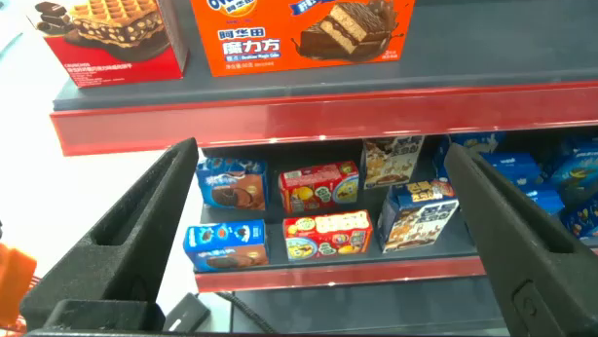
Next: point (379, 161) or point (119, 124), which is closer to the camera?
point (119, 124)

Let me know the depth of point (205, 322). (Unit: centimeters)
81.6

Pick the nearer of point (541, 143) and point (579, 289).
point (579, 289)

